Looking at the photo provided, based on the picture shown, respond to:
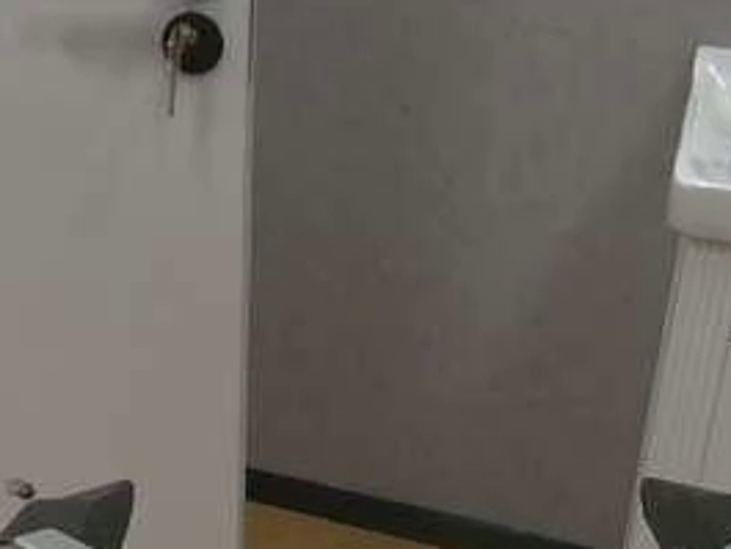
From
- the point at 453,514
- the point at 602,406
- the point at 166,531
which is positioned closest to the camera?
the point at 166,531

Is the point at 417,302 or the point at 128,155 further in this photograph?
the point at 417,302

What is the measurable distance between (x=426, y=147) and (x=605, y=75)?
0.26m

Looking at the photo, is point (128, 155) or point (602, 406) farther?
point (602, 406)

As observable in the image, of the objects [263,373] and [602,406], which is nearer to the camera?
[602,406]

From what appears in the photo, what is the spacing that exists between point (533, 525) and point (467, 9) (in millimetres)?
795

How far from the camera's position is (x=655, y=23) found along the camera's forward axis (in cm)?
134.6

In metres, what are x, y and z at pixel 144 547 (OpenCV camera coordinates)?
(-0.230, 0.283, 1.128)

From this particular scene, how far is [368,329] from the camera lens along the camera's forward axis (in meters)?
1.65

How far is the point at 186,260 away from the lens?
995mm

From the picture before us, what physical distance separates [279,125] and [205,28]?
2.137 feet

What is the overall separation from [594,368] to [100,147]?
853mm

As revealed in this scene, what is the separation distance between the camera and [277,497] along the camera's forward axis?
1.81 metres

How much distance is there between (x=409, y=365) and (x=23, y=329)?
729mm

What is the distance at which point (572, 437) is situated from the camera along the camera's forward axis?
160.9 centimetres

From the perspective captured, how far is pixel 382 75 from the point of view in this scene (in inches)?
58.32

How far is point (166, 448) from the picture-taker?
1.08 m

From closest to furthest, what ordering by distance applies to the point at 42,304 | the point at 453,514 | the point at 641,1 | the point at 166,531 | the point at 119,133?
the point at 119,133 < the point at 42,304 < the point at 166,531 < the point at 641,1 < the point at 453,514

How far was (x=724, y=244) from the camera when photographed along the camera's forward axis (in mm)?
949

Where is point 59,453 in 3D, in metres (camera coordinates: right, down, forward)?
(-0.310, 0.181, 1.096)

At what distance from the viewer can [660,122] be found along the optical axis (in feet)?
4.55

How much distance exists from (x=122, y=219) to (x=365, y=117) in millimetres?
594

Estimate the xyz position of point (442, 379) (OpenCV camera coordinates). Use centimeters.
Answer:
(11.4, 15.6, 164.0)
